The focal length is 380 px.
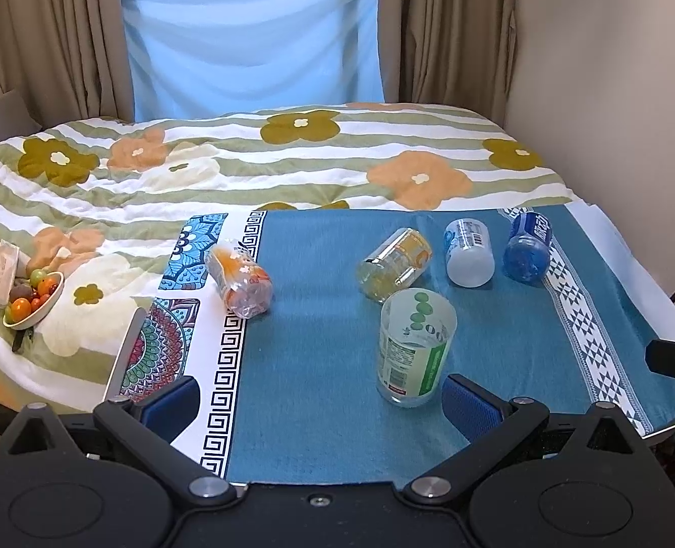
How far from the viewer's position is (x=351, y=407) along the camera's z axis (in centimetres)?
35.9

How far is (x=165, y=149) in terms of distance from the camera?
1.165 meters

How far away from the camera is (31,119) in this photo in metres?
1.207

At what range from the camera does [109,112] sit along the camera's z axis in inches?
54.56

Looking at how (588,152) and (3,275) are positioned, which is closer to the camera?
(3,275)

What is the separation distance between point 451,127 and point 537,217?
0.913 m

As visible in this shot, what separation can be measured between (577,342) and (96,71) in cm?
184.3

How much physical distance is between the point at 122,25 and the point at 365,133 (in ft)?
3.803

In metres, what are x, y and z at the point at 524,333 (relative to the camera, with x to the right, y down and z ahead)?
(0.229, 0.070, 0.417)

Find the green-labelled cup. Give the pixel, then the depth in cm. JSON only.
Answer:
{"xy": [416, 354], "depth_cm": 28.9}

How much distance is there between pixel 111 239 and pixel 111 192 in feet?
0.792

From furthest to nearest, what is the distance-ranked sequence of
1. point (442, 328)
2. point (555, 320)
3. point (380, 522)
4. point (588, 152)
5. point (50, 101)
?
point (50, 101) → point (588, 152) → point (555, 320) → point (442, 328) → point (380, 522)

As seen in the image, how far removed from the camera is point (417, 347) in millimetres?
284

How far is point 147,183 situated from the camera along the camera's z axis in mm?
1044

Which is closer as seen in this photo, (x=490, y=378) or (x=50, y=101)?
(x=490, y=378)

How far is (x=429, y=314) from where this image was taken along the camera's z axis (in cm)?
29.9

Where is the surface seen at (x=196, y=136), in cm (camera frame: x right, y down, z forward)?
(-48.1, -48.0, 117.9)

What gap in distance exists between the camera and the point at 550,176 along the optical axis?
37.96 inches
